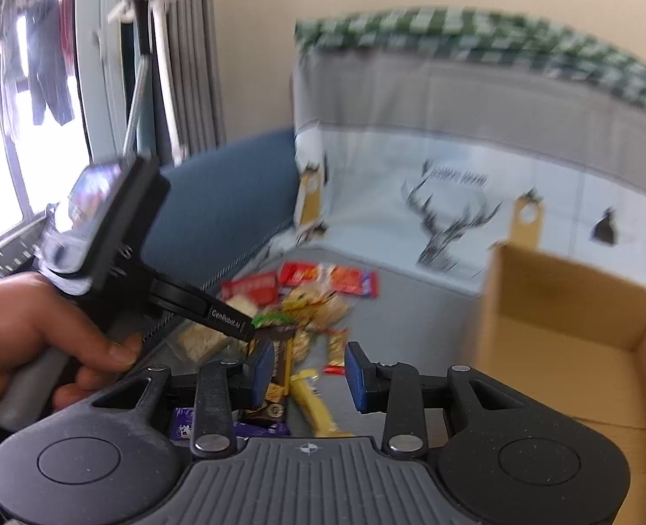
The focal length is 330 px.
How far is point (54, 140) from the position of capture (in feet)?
2.567

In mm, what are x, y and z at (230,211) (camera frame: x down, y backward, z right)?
(-74, -456, -132)

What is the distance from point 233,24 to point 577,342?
112.6cm

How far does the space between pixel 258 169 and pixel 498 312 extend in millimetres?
425

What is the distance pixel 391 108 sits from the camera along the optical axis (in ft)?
1.889

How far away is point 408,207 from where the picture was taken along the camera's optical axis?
23.43 inches

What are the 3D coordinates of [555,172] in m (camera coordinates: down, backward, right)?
(-0.164, -0.467, 0.420)

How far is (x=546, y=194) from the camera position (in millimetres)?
482

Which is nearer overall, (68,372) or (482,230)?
(68,372)

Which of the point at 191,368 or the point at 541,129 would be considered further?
the point at 541,129

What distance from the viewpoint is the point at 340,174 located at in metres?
0.656

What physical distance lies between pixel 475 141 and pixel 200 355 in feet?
1.855

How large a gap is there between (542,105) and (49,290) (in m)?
0.698

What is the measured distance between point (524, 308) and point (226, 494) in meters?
0.420

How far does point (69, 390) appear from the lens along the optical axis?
135mm

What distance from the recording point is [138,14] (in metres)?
0.524

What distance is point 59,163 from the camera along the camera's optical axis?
2.699 ft

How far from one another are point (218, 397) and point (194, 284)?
1.208 ft

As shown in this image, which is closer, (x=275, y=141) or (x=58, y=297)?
(x=58, y=297)

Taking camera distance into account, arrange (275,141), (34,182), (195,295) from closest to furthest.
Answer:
1. (195,295)
2. (275,141)
3. (34,182)

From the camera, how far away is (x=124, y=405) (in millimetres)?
69

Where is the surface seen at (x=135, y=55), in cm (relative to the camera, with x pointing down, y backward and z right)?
(-51.5, -58.9, -45.1)

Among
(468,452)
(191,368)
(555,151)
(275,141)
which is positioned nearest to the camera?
(468,452)
